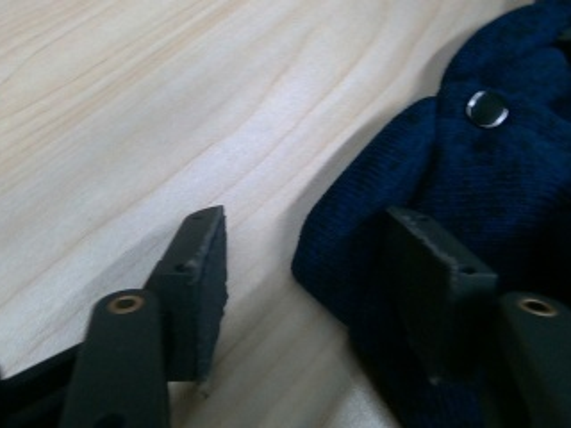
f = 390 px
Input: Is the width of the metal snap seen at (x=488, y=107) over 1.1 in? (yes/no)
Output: No.
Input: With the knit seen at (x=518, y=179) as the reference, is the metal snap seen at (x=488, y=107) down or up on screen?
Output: Up.
